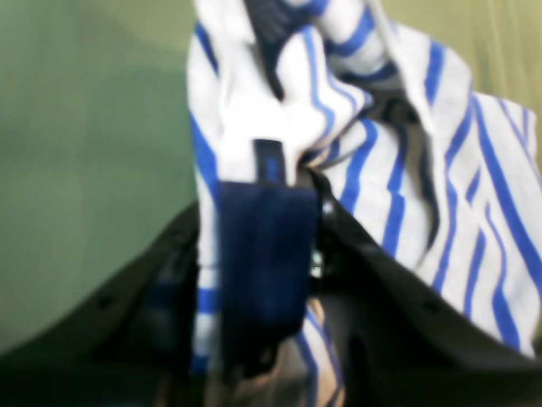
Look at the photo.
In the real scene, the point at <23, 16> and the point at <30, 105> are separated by 3.4 cm, point to point.
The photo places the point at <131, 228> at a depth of 12.9 cm.
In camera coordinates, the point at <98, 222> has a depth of 12.4 cm.
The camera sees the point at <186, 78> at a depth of 14.0 cm.
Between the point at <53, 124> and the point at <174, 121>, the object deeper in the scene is the point at <174, 121>.
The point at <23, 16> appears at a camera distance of 11.3 cm.
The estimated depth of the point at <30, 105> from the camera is 11.4 cm.
